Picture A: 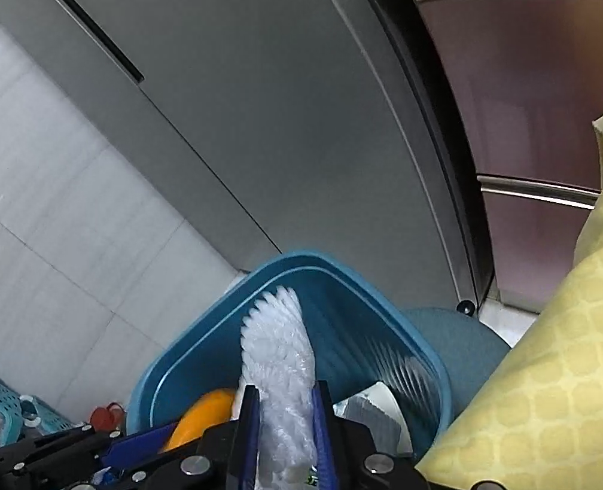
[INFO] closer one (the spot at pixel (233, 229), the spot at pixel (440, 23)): the spot at pixel (440, 23)
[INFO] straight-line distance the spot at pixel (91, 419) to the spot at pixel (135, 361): 28.5 cm
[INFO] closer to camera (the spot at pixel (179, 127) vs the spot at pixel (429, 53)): the spot at pixel (429, 53)
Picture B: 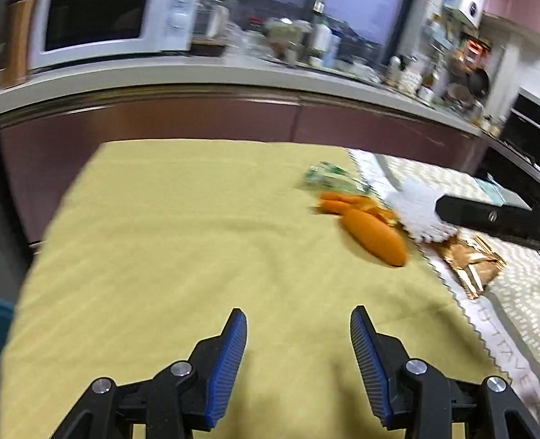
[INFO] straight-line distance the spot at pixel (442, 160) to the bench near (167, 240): 151.3 cm
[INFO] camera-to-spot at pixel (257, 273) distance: 20.1 cm
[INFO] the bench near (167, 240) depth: 20.9 cm
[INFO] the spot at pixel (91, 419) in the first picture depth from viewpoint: 105.3 cm
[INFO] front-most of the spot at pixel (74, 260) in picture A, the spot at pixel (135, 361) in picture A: the spot at pixel (74, 260) in picture A
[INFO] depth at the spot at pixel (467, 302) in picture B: 21.4 cm
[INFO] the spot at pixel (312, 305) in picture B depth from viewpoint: 18.6 cm
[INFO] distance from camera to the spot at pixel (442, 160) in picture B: 128.9 cm
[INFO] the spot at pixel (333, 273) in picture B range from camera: 21.6 cm
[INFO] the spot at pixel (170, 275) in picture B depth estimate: 18.4 cm
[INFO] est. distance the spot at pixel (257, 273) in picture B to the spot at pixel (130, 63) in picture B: 55.6 cm
